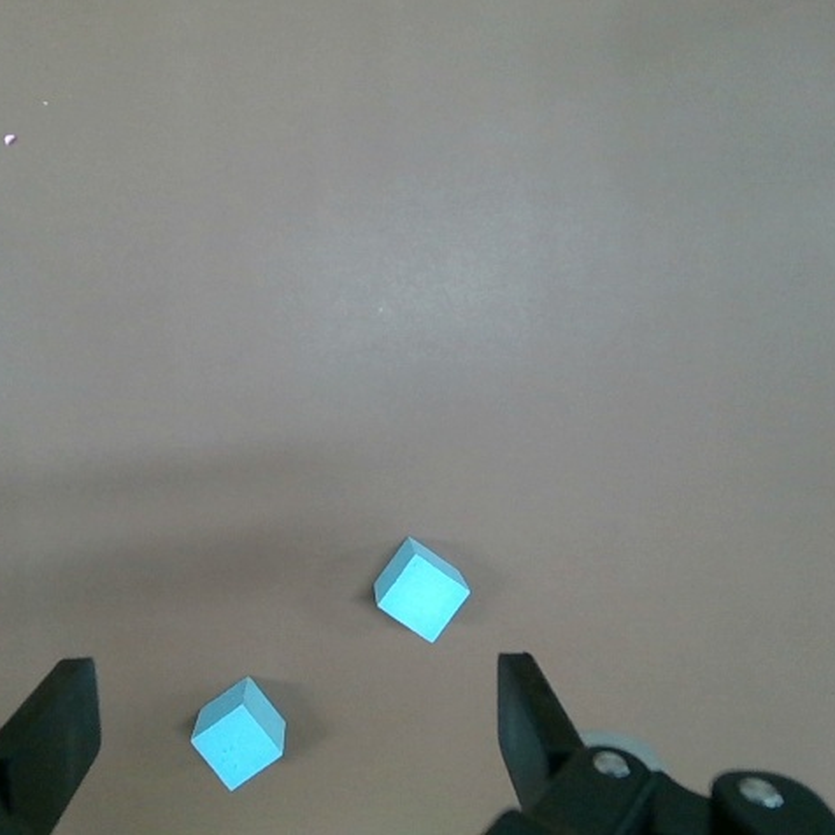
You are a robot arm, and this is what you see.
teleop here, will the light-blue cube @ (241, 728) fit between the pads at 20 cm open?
Yes
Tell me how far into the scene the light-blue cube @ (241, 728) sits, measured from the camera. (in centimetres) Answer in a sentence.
The light-blue cube @ (241, 728) appears at a camera distance of 60.2 cm.
